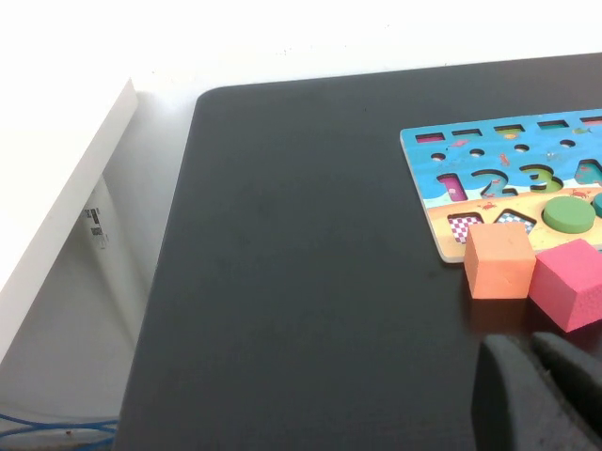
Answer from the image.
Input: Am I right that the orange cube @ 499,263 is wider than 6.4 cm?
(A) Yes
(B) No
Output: B
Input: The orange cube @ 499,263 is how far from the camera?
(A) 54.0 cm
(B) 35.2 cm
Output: B
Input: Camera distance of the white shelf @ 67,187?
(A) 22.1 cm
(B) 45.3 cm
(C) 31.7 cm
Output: B
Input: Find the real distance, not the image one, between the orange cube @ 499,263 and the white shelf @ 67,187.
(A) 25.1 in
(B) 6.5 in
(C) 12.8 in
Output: C
